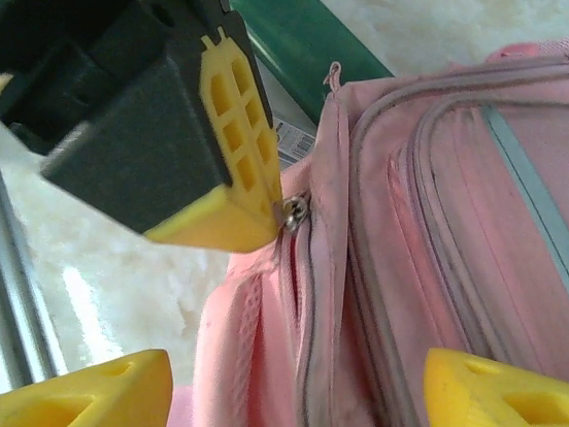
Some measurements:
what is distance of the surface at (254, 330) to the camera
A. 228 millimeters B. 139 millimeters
B

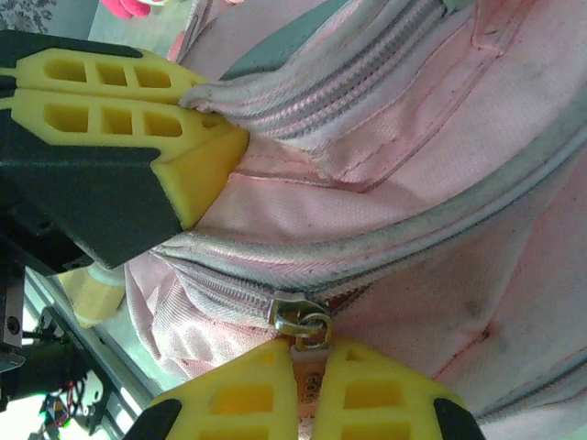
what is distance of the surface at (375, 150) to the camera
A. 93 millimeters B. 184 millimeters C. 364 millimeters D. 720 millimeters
A

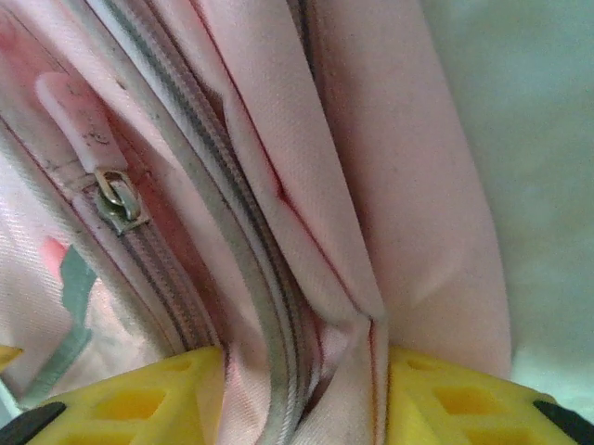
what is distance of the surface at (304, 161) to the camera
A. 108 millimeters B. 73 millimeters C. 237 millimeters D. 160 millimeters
B

